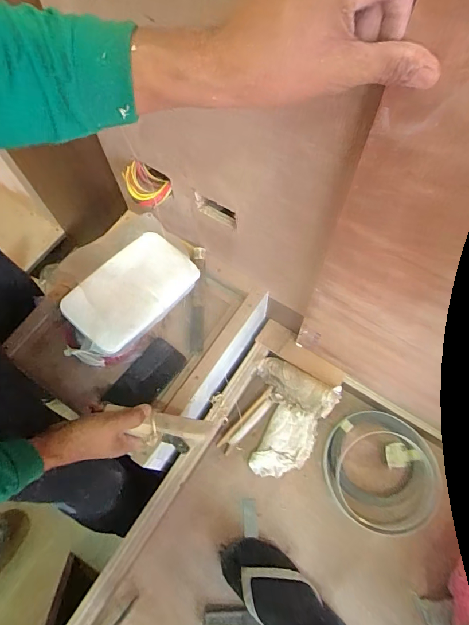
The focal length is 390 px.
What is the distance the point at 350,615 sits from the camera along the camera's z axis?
2.288 feet

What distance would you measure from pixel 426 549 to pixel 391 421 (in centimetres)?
23.3

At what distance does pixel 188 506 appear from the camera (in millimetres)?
779

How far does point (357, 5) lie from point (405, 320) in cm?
39.6

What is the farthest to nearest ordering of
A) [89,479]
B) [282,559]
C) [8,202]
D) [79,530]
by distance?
[8,202] → [79,530] → [282,559] → [89,479]

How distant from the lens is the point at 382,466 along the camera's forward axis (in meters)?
0.786

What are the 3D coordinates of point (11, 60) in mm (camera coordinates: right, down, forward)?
(-147, -166, 259)

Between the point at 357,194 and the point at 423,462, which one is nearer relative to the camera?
the point at 357,194

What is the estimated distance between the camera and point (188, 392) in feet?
2.232

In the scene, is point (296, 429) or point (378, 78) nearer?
point (378, 78)

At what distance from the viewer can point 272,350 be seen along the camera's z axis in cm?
84.3

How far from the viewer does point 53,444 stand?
50.3 cm

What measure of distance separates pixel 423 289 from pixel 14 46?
45.0 cm

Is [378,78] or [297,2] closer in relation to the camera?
[297,2]

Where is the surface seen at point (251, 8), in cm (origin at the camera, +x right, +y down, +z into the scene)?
(1.1, -19.4, 25.1)

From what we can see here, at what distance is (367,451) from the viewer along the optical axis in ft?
2.626

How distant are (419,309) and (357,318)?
0.387ft

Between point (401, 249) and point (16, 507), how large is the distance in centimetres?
121.2

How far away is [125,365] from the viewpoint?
28.05 inches

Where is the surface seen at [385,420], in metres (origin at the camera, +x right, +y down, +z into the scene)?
(0.314, 0.223, 0.816)

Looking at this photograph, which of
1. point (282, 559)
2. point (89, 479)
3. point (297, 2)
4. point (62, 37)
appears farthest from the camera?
point (282, 559)

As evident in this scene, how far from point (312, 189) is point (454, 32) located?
0.216 meters

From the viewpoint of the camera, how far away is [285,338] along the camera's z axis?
0.849 metres
